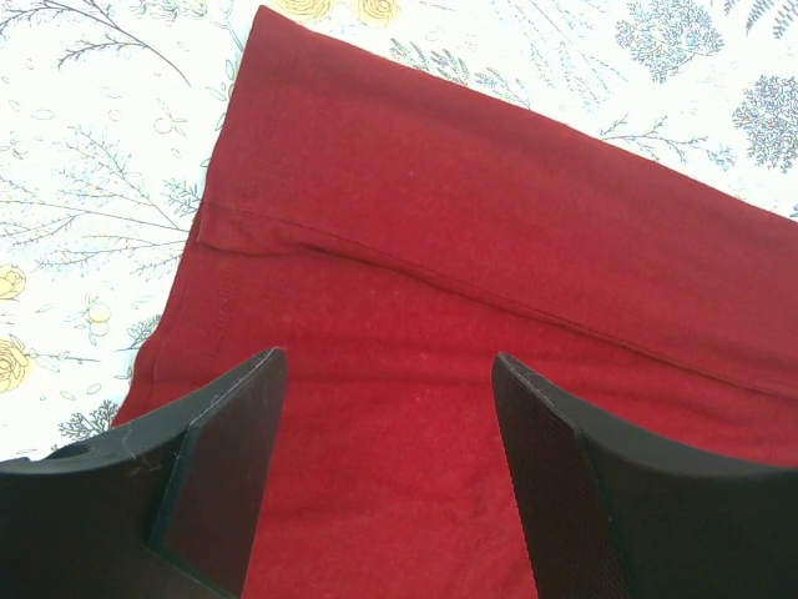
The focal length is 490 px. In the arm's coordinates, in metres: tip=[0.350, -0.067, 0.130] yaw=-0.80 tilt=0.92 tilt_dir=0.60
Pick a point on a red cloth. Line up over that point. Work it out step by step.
Red cloth: at (400, 227)
Going straight down, the gripper lands at: (342, 344)
Offset right in the picture ≈ 0.029 m
Offset up in the picture ≈ 0.060 m
Picture right, in the arm's axes = (cos(yaw), sin(yaw)) = (cos(-0.80), sin(-0.80)) = (0.697, -0.717)
Picture up, in the arm's axes = (-sin(yaw), cos(yaw)) = (0.717, 0.697)
Move = offset right × picture right + offset up × picture up = 0.029 × (0.697, -0.717) + 0.060 × (0.717, 0.697) = (0.063, 0.021) m
Target = tip + move = (0.350, -0.067) + (0.063, 0.021) = (0.413, -0.046) m
Length of the move = √(0.063² + 0.021²) = 0.066 m
Lined up before moving (within 0.02 m)? 0.066 ≥ 0.02, so no
